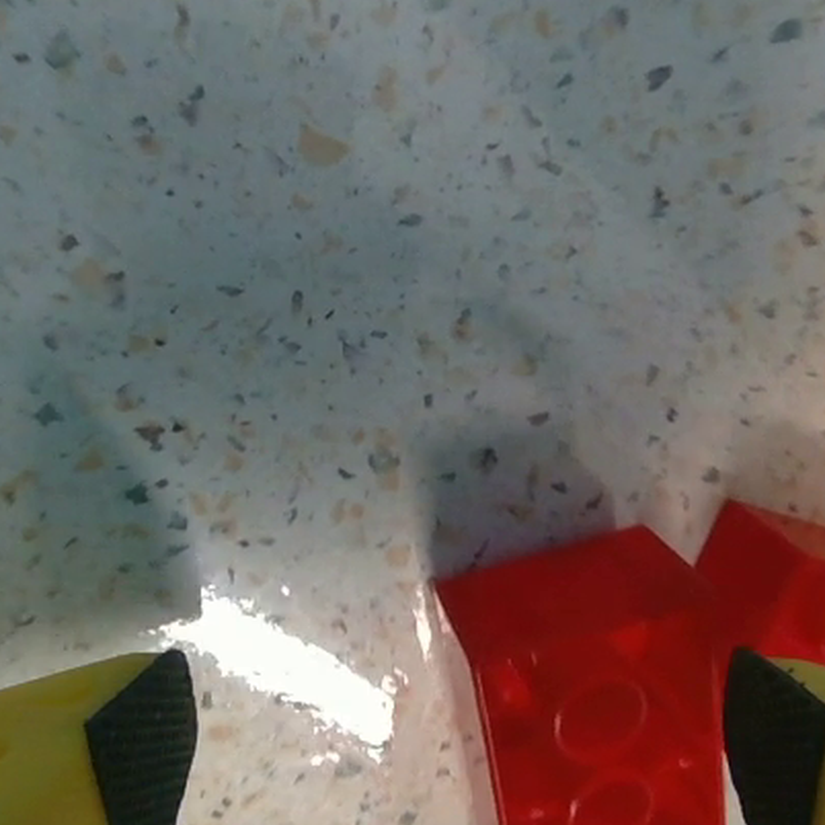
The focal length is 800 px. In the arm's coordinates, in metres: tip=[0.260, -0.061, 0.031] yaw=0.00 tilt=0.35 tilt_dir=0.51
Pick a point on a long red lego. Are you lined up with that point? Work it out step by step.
Long red lego: pixel (606, 713)
Spot straight below the gripper: (453, 682)
Gap right in the picture: about 0.019 m
Gap up in the picture: about -0.007 m
Picture right, in the arm's axes = (cos(yaw), sin(yaw)) = (cos(0.00), sin(0.00)) = (1.000, 0.000)
Picture up, in the arm's axes = (-sin(yaw), cos(yaw)) = (0.000, 1.000)
Move = gap right * picture right + gap up * picture up = 0.019 * (1.000, 0.000) + (-0.007) * (0.000, 1.000) = (0.019, -0.007) m
Goal = tip + move = (0.260, -0.061) + (0.019, -0.007) = (0.279, -0.068) m
Distance to move = sqrt(0.019^2 + (-0.007)^2) = 0.02025 m
Lined up (within 0.02 m)? 0.02025 >= 0.02, so no
